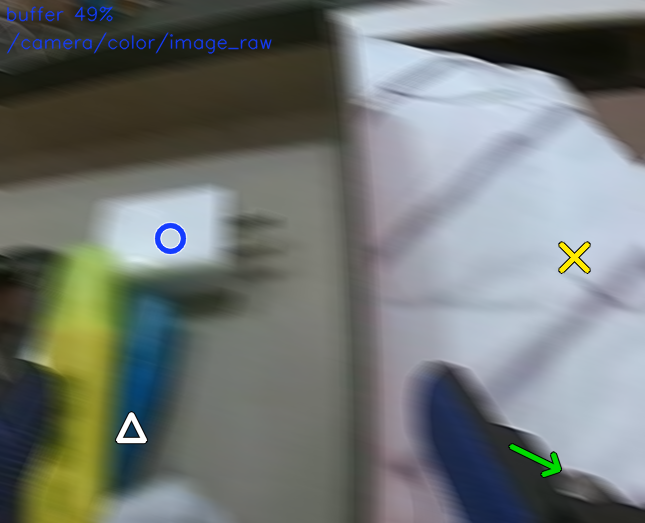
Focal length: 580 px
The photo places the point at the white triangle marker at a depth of 166mm.
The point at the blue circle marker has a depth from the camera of 195mm.
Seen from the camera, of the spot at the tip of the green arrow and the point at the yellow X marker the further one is the point at the yellow X marker.
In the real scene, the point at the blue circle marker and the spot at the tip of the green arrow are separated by 147mm, point to point.
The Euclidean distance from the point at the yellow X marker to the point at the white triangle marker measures 158mm.
